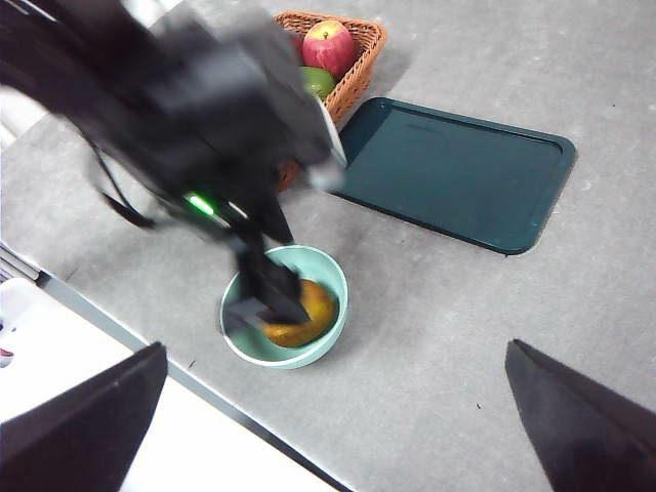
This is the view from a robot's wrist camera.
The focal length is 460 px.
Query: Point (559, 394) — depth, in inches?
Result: 3.8
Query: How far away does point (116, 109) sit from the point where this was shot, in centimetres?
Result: 23.3
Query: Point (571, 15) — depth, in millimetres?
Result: 633
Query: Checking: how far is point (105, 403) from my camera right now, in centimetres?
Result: 9.5
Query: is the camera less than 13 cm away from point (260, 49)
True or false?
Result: False.
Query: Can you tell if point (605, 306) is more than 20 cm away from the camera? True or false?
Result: True.
